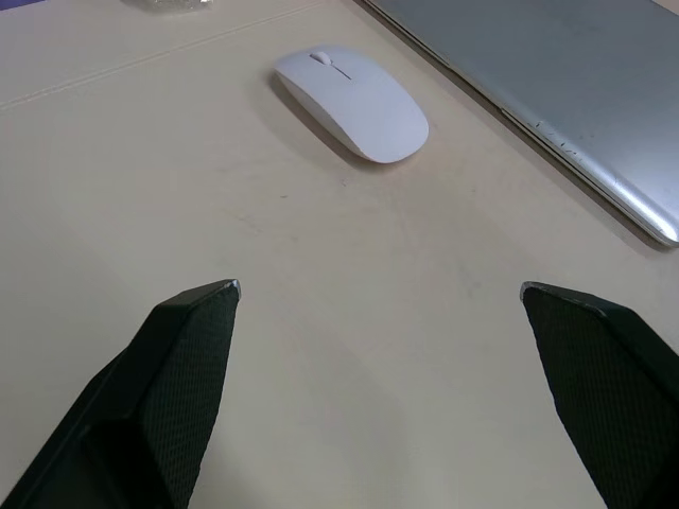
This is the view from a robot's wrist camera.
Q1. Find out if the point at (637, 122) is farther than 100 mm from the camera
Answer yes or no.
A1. yes

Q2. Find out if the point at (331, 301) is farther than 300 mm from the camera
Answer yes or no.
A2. no

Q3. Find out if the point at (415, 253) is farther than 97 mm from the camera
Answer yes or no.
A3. yes

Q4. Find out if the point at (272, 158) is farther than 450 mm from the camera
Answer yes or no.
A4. no

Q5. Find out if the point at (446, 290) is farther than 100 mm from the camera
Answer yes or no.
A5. yes

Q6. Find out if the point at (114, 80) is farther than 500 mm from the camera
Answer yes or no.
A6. no

